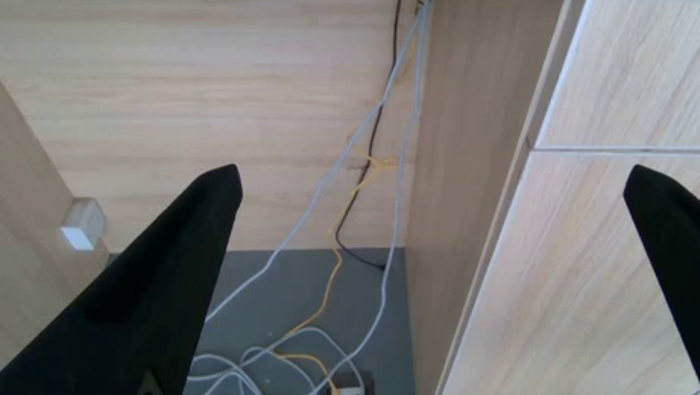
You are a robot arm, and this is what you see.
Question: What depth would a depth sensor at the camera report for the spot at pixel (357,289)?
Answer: 1235 mm.

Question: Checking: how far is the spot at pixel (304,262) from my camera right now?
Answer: 1290 mm.

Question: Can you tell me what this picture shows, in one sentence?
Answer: Grey, yellow and black cables hang down and lie in a tangle on a dark grey floor between light wood-look panels, with two black gripper fingers in the foreground.

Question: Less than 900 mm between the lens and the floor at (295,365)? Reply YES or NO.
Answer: NO.

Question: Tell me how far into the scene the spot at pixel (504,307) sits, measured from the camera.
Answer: 571 mm.

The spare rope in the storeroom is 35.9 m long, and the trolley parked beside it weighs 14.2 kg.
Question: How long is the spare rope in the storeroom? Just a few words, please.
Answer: 35.9 m long

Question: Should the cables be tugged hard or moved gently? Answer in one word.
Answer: Gently

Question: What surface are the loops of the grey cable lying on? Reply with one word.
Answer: Floor

